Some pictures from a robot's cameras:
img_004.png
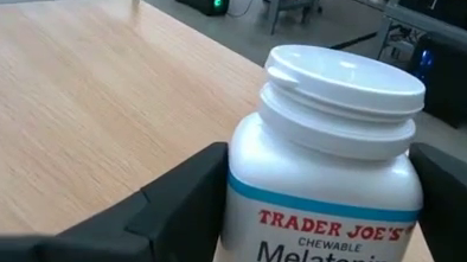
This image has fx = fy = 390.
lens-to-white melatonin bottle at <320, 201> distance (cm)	9
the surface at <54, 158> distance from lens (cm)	18
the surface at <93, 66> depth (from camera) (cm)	25
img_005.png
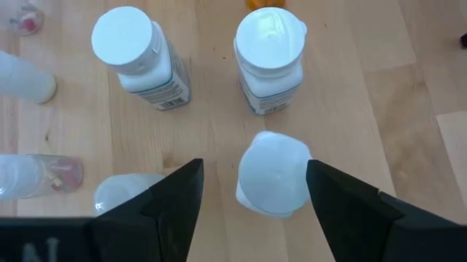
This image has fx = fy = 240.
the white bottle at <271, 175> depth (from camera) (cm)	12
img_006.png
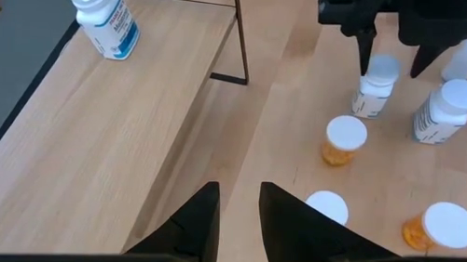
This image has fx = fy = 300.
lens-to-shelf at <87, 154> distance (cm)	29
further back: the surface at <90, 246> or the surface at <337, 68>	surface at <337, 68>
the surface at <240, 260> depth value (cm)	37
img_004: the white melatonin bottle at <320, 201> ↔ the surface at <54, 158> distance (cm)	13
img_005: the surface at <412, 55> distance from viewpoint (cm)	21
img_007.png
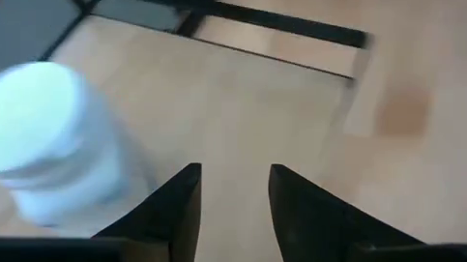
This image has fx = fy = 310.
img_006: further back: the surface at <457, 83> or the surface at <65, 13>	surface at <65, 13>
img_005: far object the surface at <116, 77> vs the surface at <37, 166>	surface at <116, 77>
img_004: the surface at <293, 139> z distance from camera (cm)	9
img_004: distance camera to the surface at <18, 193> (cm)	16
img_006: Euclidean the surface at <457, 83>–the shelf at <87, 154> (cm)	41
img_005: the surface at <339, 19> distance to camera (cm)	22
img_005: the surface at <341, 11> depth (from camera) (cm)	22
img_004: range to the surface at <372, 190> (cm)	9
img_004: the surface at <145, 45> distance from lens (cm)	29
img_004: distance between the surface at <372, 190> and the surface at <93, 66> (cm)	21
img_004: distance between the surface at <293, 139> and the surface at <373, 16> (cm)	403
